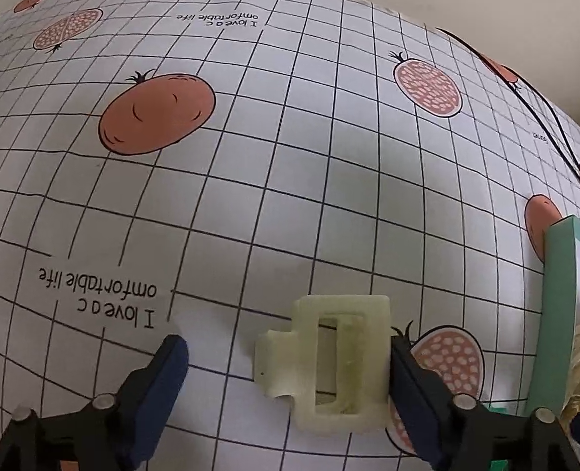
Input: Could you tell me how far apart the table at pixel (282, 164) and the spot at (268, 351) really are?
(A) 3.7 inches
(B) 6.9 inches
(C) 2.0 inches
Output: (A)
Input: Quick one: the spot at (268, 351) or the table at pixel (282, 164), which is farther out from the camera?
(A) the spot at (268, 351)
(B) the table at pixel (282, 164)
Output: (B)
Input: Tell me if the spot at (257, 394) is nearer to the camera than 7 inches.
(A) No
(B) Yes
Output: (B)
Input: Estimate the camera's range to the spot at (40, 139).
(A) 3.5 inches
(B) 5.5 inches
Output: (B)
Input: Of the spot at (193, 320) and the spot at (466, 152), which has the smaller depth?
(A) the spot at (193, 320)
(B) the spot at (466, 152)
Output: (A)
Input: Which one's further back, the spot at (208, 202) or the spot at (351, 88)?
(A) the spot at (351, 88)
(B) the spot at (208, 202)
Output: (A)
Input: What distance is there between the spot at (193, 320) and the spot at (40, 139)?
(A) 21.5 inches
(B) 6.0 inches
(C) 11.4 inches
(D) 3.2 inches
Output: (B)
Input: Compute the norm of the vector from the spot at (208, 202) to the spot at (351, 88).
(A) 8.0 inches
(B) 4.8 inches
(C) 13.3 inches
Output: (B)
